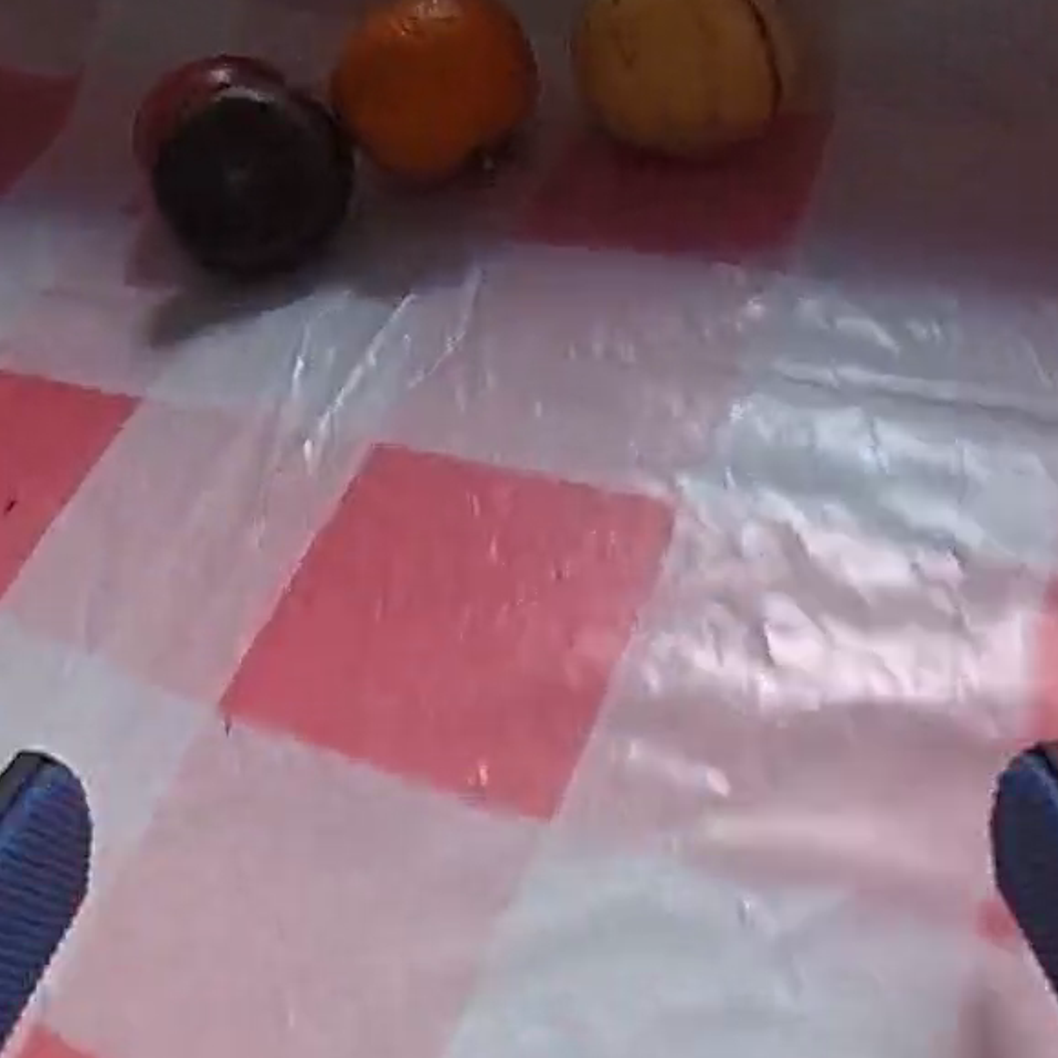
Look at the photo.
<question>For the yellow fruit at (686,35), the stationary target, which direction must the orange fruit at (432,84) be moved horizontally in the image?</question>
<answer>Right</answer>
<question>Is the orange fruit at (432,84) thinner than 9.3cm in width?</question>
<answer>Yes</answer>
